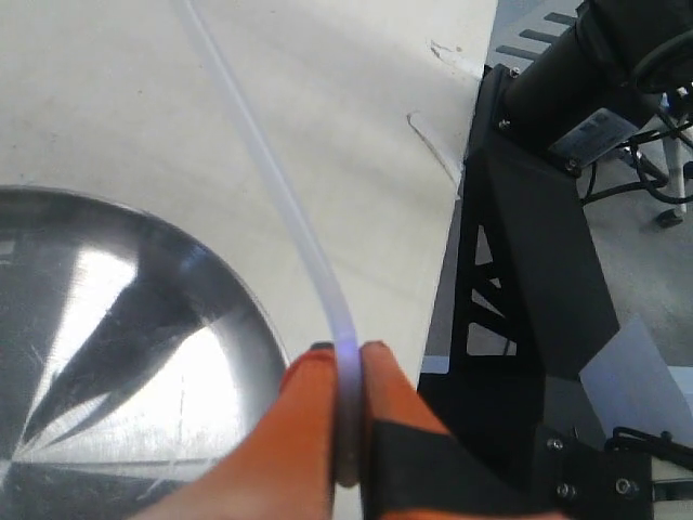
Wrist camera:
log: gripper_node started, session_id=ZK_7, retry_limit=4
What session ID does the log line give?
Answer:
The session ID in the log line is ZK_7.
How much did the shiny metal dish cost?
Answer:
I can't tell the price of the metal dish from the photo.
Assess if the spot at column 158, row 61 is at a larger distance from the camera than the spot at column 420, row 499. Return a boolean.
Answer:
True
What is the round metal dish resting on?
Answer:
A pale tabletop.
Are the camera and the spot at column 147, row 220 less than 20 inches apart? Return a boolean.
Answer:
True
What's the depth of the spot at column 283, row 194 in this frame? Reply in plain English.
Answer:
Depth: 13.0 inches.
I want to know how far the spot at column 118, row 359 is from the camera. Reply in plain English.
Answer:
Roughly 10.1 inches from the viewpoint.
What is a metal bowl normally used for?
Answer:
A metal bowl is normally used for holding or mixing food or other items.
